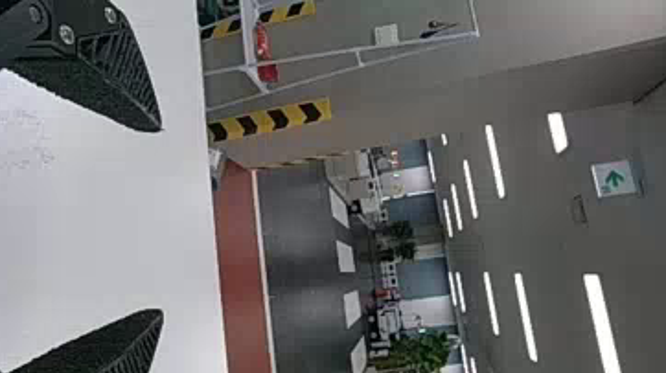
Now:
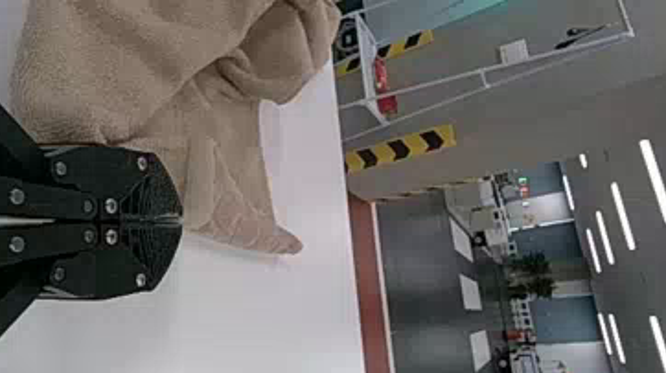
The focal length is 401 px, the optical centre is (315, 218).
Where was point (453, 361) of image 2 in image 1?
[328, 319]
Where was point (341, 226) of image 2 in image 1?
[202, 200]
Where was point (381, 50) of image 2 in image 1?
[263, 15]
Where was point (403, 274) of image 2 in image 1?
[283, 241]
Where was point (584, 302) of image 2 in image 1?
[438, 262]
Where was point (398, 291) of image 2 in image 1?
[277, 257]
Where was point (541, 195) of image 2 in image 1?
[410, 168]
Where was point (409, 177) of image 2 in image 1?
[288, 147]
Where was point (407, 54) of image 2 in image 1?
[289, 22]
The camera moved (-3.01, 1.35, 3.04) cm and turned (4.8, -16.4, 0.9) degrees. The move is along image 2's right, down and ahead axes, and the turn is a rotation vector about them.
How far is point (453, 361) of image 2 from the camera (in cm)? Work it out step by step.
In image 1: (328, 319)
Lens distortion: small
Corrected for the turn = (328, 319) rotated by (-4.8, 16.4, -0.9) degrees = (451, 361)
Disparity in x = 451 - 453 = -2 px, too small to triangulate
Depth by eye ≈ 473.3 cm
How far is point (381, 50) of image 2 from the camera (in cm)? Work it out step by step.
In image 1: (263, 15)
Lens distortion: small
Corrected for the turn = (263, 15) rotated by (-4.8, 16.4, -0.9) degrees = (376, 55)
Disparity in x = 376 - 381 = -5 px, too small to triangulate
Depth by eye ≈ 240.7 cm
